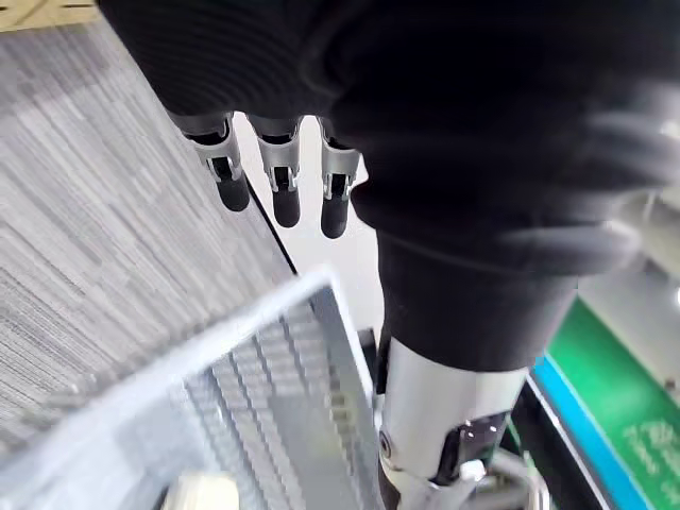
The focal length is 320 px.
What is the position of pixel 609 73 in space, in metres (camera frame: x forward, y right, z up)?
(0.062, 0.051, 0.037)

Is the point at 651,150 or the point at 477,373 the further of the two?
the point at 477,373

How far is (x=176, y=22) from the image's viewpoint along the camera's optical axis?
2.60 inches

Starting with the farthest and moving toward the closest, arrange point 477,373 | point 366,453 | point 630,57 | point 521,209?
1. point 366,453
2. point 477,373
3. point 521,209
4. point 630,57

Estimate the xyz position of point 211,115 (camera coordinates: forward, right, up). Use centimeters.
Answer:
(9.5, -4.0, 4.4)

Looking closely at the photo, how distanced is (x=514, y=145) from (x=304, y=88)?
0.052m

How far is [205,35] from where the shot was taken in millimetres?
68

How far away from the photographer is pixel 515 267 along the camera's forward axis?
9.1 centimetres

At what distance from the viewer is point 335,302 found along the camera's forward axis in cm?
24.6

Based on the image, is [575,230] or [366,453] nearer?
[575,230]

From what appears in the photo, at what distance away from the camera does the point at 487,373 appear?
127 millimetres

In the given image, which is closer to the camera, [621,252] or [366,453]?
[621,252]

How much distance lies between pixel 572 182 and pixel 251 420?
1.046 ft

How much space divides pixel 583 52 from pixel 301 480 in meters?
0.365

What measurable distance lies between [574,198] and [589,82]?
0.027m

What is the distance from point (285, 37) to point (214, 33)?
0.58 inches

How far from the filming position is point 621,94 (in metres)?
0.064

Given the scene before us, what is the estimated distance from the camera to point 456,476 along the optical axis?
16.3 cm

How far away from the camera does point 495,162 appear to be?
7.5 centimetres

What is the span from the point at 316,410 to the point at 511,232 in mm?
248

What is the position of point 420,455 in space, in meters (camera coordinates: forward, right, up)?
(0.164, 0.037, -0.097)

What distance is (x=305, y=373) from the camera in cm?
27.4

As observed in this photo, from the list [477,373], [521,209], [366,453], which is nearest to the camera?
[521,209]
